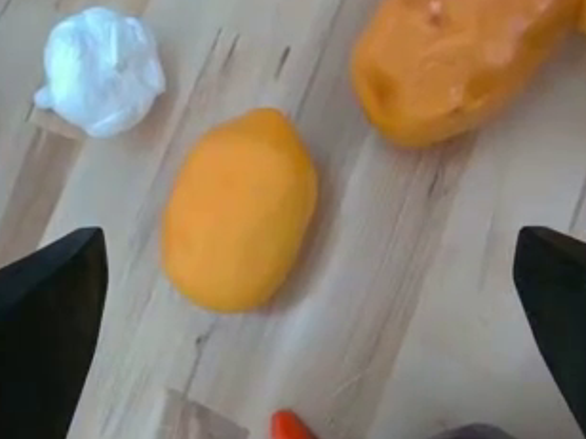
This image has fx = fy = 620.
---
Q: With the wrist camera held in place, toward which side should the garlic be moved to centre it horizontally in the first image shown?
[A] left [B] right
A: B
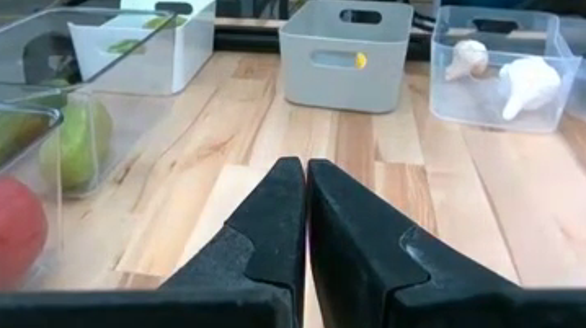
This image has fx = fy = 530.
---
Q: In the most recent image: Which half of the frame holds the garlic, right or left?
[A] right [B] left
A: A
